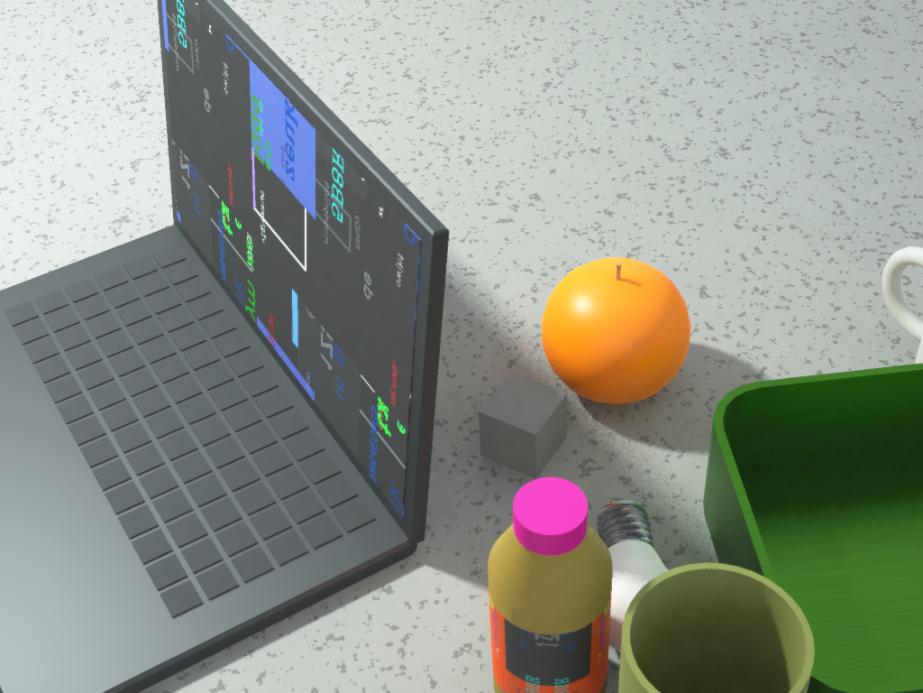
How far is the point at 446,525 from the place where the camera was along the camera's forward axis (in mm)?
712

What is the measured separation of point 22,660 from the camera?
0.649 meters

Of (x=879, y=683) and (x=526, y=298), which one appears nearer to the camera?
(x=879, y=683)

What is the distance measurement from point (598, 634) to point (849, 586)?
0.155 m

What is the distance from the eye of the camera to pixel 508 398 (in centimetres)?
72.8

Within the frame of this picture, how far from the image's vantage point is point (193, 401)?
2.515ft

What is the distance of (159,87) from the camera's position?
102.4 centimetres

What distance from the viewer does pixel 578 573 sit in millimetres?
560

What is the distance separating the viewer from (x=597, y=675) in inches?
23.91

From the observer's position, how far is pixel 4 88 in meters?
1.031

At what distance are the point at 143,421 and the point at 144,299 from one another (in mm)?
103

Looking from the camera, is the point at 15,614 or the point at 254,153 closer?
the point at 15,614

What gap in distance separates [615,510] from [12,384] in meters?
0.353

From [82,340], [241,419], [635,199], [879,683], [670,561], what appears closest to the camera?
[879,683]

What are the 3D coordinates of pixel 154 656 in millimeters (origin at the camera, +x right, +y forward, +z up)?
(-144, 647, -145)

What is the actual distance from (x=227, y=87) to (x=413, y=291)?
19.8 centimetres

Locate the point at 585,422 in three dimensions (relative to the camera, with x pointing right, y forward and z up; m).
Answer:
(0.068, 0.760, -0.042)
